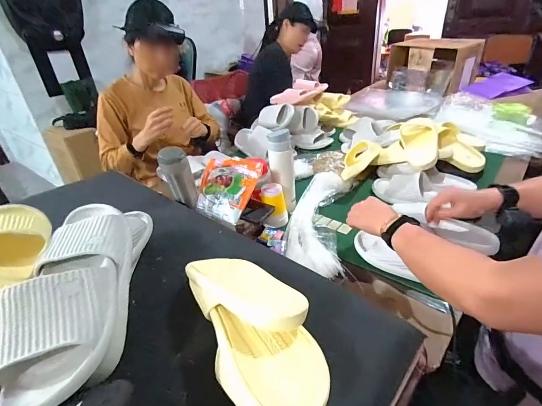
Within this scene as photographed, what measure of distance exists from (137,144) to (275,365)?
36.70 inches

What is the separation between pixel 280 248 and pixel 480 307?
422 mm

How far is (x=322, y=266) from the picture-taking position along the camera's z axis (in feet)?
2.172

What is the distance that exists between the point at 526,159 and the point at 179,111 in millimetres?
1260

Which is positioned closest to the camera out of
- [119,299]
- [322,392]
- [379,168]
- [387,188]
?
[322,392]

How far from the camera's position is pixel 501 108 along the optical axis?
4.199ft

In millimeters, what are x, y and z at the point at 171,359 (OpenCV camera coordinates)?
(-131, 206, 412)

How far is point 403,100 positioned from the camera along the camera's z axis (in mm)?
1747

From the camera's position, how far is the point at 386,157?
38.73 inches

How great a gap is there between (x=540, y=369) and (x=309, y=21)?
1832mm

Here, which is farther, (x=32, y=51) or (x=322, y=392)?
(x=32, y=51)

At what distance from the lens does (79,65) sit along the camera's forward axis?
2.338m

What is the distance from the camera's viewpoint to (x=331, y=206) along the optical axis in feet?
3.023

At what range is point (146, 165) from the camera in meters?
1.231

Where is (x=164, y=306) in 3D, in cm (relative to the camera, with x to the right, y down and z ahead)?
(-16.8, 16.4, 49.7)

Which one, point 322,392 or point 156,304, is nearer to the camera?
point 322,392

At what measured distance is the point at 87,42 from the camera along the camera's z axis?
2.307 meters

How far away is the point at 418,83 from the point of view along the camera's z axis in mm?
1857

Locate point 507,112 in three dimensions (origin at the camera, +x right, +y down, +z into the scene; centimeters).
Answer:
(95.3, -36.3, 126.3)

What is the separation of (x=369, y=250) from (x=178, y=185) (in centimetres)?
48.8

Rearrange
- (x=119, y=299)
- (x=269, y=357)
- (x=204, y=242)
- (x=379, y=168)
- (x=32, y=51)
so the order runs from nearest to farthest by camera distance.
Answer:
(x=269, y=357), (x=119, y=299), (x=204, y=242), (x=379, y=168), (x=32, y=51)

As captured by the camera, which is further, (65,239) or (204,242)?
(204,242)

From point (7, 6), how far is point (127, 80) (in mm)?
1524
